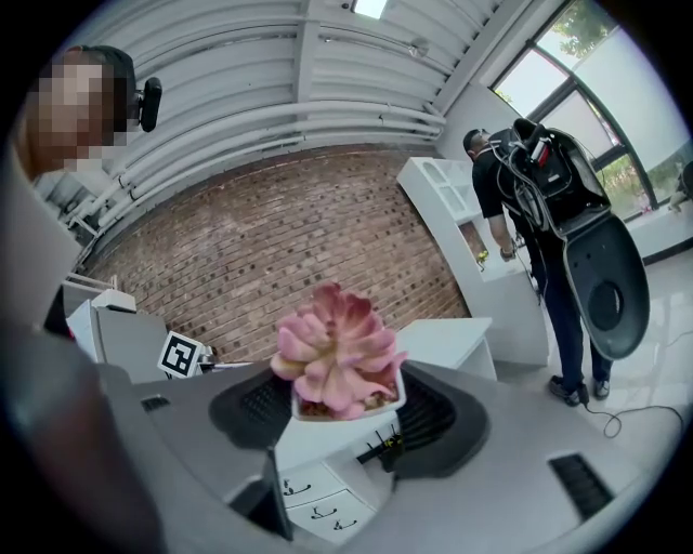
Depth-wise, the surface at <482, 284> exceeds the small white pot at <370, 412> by 98 centimeters.
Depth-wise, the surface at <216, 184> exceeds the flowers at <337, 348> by 96 centimeters.
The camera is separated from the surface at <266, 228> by 105 centimeters.
